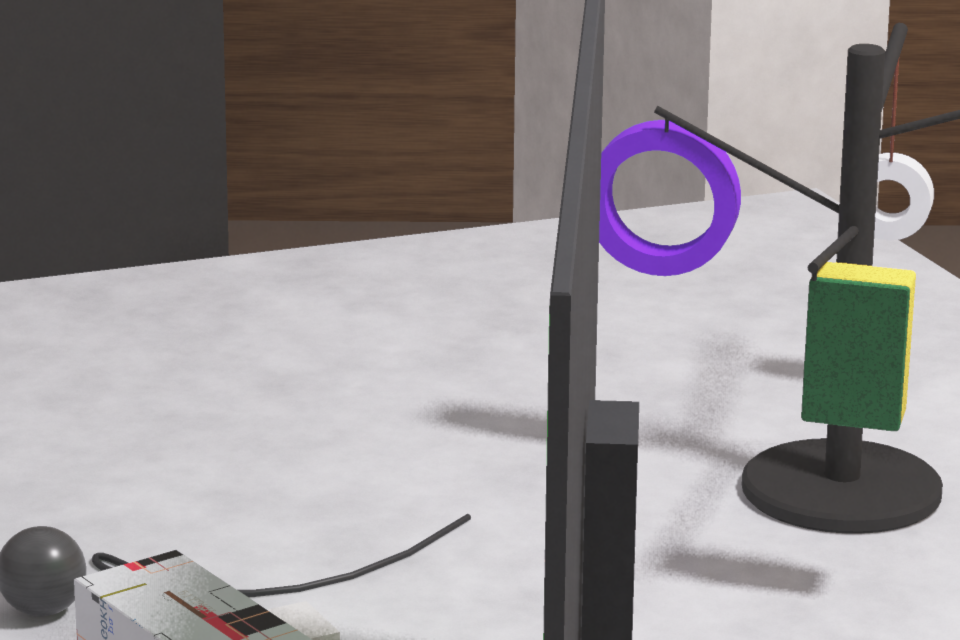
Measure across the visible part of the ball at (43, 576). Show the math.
Actual size ≈ 5.5 cm
Opposite edges: (43, 526), (43, 615)
Size in pixels = 615 - 526 = 89 px
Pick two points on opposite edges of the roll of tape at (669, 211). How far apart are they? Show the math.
Actual size ≈ 10.7 cm
Opposite edges: (668, 275), (672, 123)
Size in pixels = sqrt((672 - 668)^2 + (275 - 123)^2) = 152 px
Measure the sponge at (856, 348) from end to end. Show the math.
Actual size ≈ 10.1 cm
Opposite edges: (851, 426), (863, 265)
Size in pixels = sqrt((863 - 851)^2 + (426 - 265)^2) = 161 px
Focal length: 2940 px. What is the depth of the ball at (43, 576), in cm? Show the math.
Distance from the camera = focal length * actual size / size in pixels = 2940 * 5.5 / 89 = 181.7 cm
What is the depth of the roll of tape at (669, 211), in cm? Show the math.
Distance from the camera = focal length * actual size / size in pixels = 2940 * 10.7 / 152 = 207.0 cm
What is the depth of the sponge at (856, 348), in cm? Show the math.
Distance from the camera = focal length * actual size / size in pixels = 2940 * 10.1 / 161 = 184.4 cm
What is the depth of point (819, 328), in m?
1.82
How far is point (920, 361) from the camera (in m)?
2.29
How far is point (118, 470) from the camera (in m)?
2.07
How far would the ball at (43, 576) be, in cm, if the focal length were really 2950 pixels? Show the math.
Distance from the camera = focal length * actual size / size in pixels = 2950 * 5.5 / 89 = 182.3 cm
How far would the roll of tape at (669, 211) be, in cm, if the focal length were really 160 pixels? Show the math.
Distance from the camera = focal length * actual size / size in pixels = 160 * 10.7 / 152 = 11.3 cm
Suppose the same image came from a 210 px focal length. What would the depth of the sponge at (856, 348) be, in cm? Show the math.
Distance from the camera = focal length * actual size / size in pixels = 210 * 10.1 / 161 = 13.2 cm
